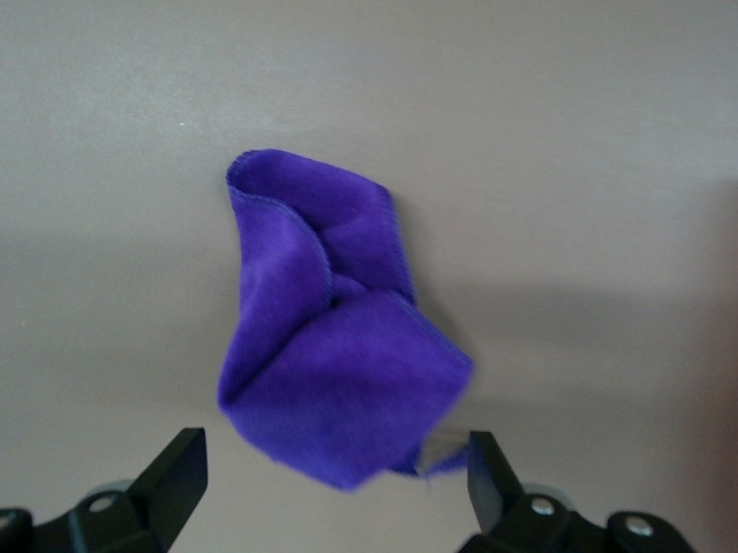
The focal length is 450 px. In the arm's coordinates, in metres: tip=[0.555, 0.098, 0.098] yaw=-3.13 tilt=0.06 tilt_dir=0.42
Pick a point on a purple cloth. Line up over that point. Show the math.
Purple cloth: pixel (339, 377)
Where the gripper would land: (355, 382)
Error right in the image ≈ -0.007 m
Error up in the image ≈ 0.003 m
Image right, in the arm's axes = (cos(yaw), sin(yaw)) = (cos(-3.13), sin(-3.13)) = (-1.000, -0.012)
Image up, in the arm's axes = (-sin(yaw), cos(yaw)) = (0.012, -1.000)
Move = error right × image right + error up × image up = -0.007 × (-1.000, -0.012) + 0.003 × (0.012, -1.000) = (0.007, -0.003) m
New position = tip + move = (0.555, 0.098) + (0.007, -0.003) = (0.562, 0.095) m
Distance to move = √(0.007² + (-0.003)²) = 0.008 m
Already lined up (within 0.02 m)? 0.008 < 0.02, so yes
